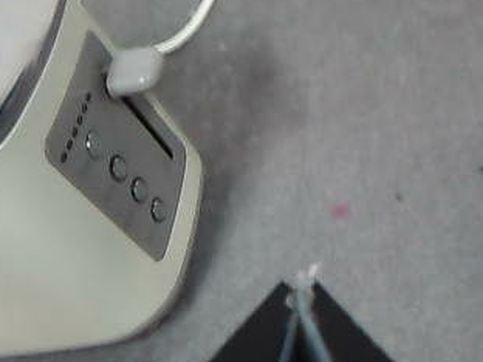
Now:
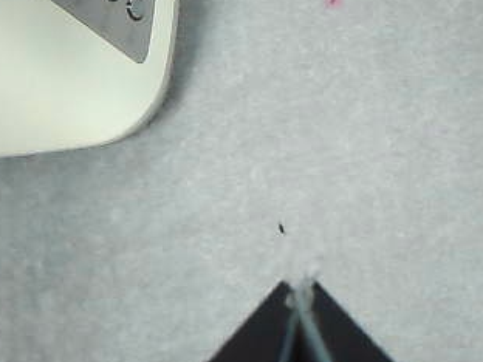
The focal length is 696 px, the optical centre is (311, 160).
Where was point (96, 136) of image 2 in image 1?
[107, 334]
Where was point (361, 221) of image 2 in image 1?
out of view
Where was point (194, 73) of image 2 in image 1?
[207, 278]
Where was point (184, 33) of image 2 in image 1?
[202, 241]
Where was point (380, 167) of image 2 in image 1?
out of view
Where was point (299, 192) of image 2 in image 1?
out of view
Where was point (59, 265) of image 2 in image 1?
out of view
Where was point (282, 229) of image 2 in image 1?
out of view
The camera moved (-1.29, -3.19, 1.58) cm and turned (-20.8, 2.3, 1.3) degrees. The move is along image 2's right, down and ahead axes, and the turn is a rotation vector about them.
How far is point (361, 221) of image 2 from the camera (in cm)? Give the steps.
Match in image 1: out of view, so can't triangulate
Estimated depth ≈ 35.6 cm
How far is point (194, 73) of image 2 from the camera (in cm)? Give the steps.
Match in image 1: (207, 278)
Lens distortion: small
Without the rotation = (207, 278) rotated by (20.8, -2.3, -1.3) degrees = (177, 25)
Shift in y = 25 - 73 = -48 px
Pixels from centre = 25 - 160 = -135 px
Depth = (focal length · move down - pixels from centre · move ahead) / shift = (696 · (-3.19) - (-135) · 1.58) / (-48) = (-2220.24 - (-213.3)) / (-48) = -2006.94 / (-48) = 41.8 cm
